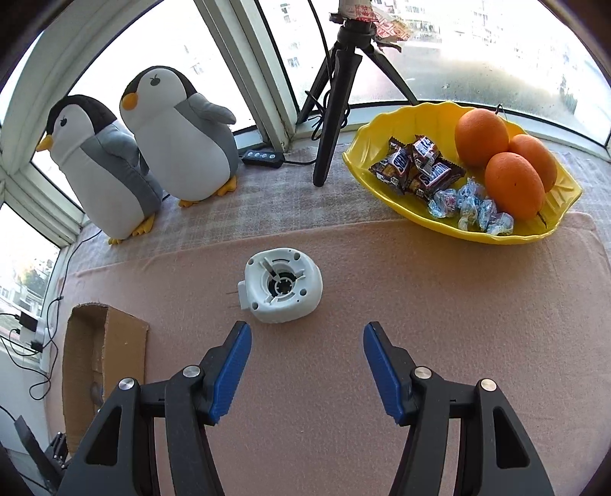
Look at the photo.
**Straight-line distance, the yellow dish @ 367,151 to the candy bars @ 416,163 in centimetres? Format: JSON**
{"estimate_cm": 5.4}

**Straight-line distance, the white plug adapter @ 282,289 to the pink cloth @ 382,305 in centimetres? Format: JSON**
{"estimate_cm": 8.5}

**Tell me the distance from the viewpoint to the candy bars @ 416,163. [centimetres] Format: JSON**
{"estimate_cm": 20.2}

**Let's figure out how wide the white plug adapter @ 282,289 is. [centimetres] Format: JSON**
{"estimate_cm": 7.4}

